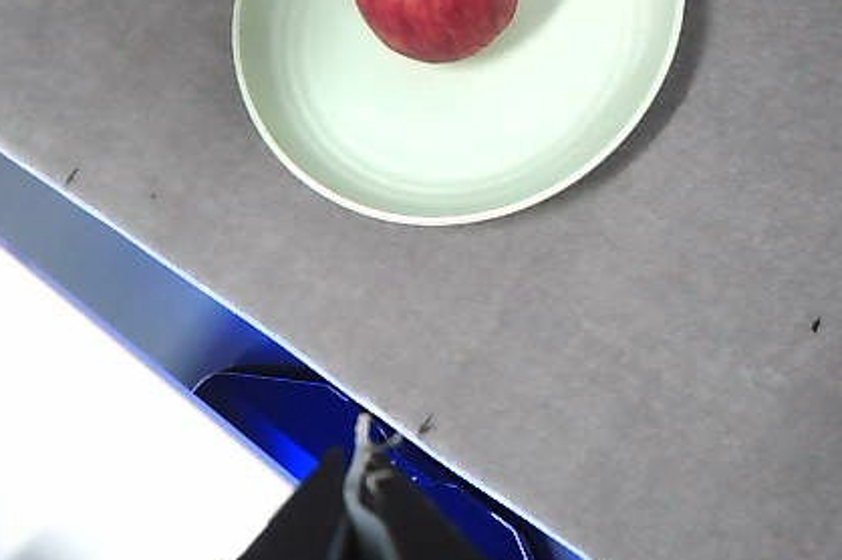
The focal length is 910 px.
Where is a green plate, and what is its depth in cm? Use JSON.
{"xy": [470, 140], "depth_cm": 40.6}
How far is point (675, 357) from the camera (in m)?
0.375
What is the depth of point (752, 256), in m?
0.375
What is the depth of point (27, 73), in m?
0.473
